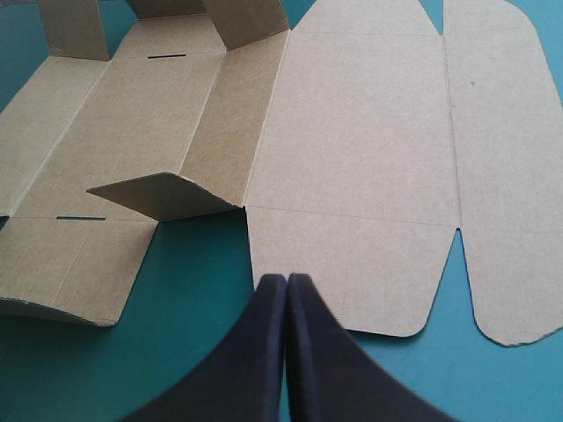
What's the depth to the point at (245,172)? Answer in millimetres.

Somewhere near 434 millimetres.

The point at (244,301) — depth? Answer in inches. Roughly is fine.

14 inches, roughly.

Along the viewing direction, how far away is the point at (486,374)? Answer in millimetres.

The point at (486,374) sits about 285 millimetres away.

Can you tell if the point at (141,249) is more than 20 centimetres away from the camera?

Yep

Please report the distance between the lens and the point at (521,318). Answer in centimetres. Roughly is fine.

The depth is 30 centimetres.

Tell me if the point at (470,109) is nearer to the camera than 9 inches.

Nope

